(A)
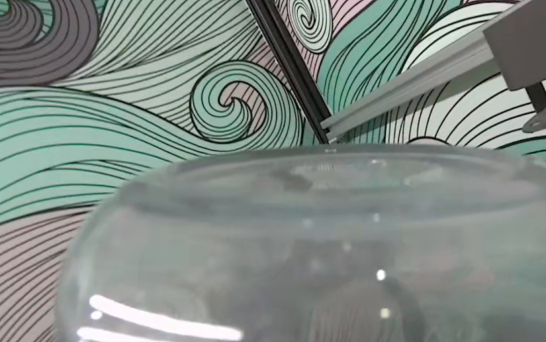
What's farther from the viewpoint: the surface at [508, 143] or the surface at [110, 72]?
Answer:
The surface at [110, 72].
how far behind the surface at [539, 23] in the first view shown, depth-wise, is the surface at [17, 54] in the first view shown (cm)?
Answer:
Approximately 44.5 cm.
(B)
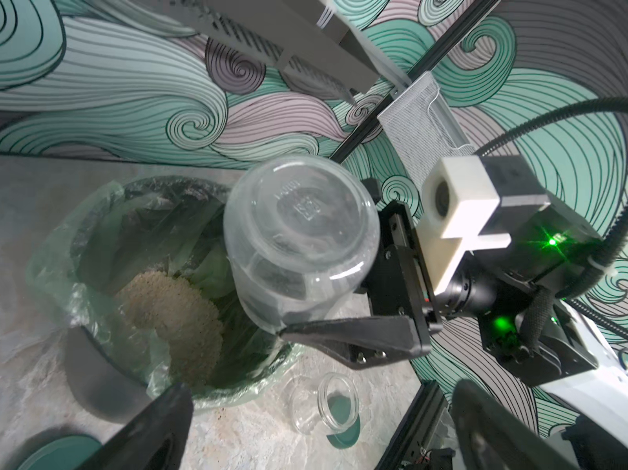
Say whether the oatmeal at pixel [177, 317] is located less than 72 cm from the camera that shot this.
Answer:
Yes.
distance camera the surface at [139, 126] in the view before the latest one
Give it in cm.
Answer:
Approximately 67.5 cm.
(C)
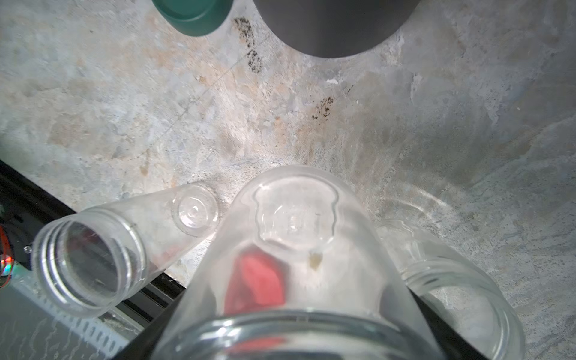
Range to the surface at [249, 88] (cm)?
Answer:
Approximately 21.9 cm.
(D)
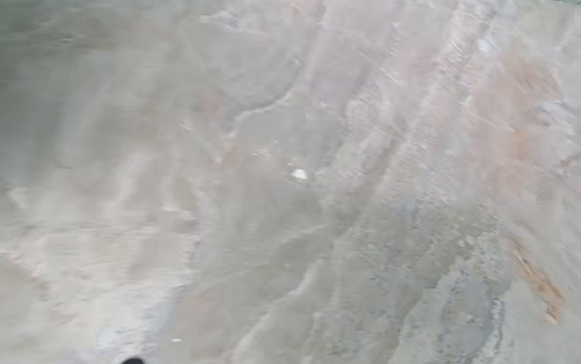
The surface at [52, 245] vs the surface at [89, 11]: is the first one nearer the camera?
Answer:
Yes.
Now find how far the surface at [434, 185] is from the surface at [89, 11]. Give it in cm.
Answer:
Approximately 28.4 cm.
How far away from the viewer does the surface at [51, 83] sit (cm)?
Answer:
Approximately 31.7 cm.
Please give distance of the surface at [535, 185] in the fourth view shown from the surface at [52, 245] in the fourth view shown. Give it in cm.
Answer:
Approximately 31.6 cm.
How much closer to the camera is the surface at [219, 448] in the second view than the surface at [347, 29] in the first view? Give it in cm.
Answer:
21.9 cm.
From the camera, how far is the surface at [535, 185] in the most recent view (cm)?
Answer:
Approximately 31.6 cm.
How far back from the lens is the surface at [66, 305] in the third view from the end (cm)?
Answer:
Approximately 15.6 cm.
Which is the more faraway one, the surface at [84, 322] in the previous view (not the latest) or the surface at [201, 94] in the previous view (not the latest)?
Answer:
The surface at [84, 322] in the previous view (not the latest).
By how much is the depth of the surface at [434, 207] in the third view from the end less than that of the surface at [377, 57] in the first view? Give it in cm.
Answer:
42.5 cm.
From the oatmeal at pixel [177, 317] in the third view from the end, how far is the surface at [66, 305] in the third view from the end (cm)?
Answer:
Approximately 23.9 cm.
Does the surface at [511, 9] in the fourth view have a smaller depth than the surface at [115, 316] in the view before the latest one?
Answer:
No.
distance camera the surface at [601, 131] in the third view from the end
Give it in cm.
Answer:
Approximately 51.7 cm.
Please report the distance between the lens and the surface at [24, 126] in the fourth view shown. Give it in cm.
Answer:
Approximately 30.1 cm.
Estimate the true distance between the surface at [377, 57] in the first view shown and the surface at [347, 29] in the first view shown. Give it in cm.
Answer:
Approximately 6.2 cm.
